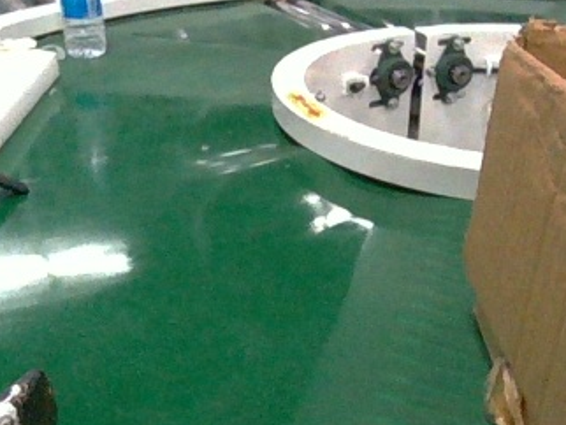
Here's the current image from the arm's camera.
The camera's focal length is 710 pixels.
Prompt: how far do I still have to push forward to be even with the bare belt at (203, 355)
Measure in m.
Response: roughly 0.285 m

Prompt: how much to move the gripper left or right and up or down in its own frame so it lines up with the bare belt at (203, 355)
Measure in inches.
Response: left 2.5 in and down 9.3 in

